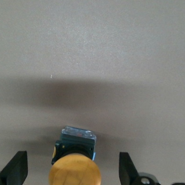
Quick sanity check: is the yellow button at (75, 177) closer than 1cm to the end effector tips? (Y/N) N
